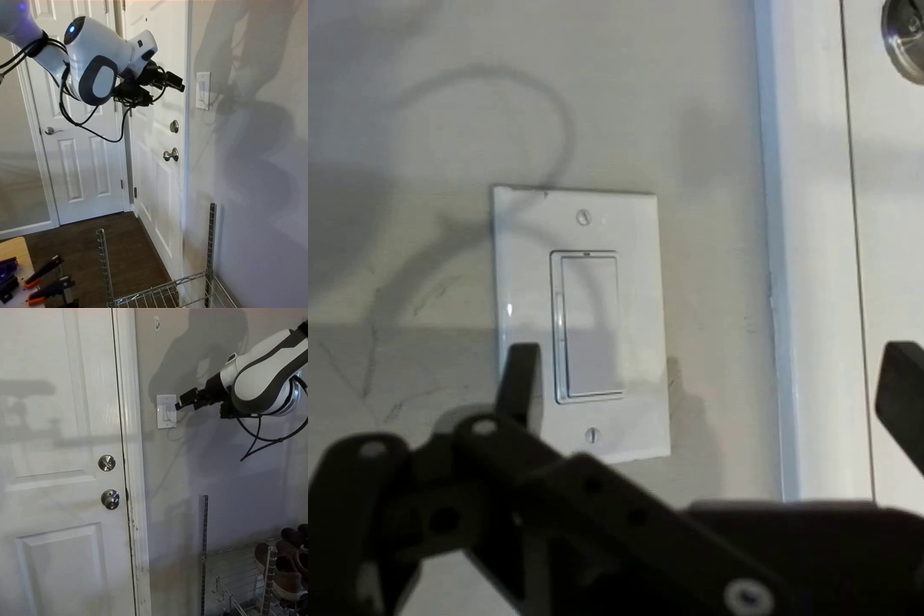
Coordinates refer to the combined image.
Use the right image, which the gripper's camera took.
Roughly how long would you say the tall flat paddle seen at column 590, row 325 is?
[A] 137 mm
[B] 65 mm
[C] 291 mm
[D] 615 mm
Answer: B
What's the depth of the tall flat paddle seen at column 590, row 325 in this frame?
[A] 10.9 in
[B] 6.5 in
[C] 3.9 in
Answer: A
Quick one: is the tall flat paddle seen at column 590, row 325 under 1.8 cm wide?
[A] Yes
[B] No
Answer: B
